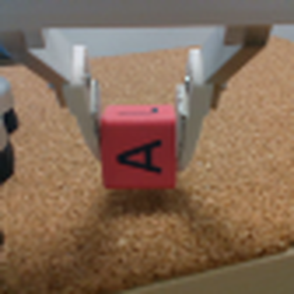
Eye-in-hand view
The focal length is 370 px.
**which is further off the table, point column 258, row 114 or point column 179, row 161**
Point column 179, row 161

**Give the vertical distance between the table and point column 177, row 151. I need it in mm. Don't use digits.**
Twenty-nine millimetres

